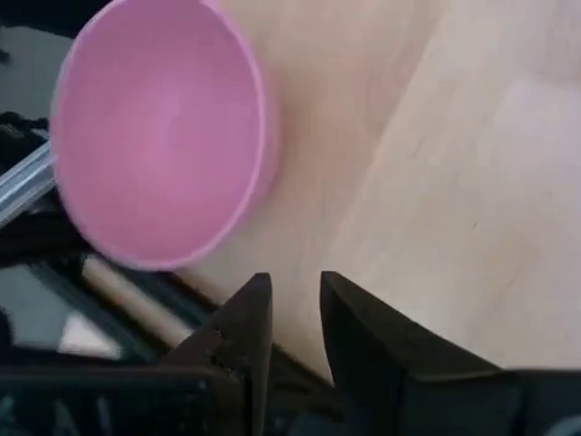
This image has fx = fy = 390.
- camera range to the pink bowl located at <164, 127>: 261 millimetres
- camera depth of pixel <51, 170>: 257 millimetres
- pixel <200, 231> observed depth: 230 millimetres
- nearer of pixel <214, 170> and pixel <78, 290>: Pixel <214, 170>
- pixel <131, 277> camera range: 294 millimetres
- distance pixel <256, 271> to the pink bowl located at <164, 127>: 117 millimetres
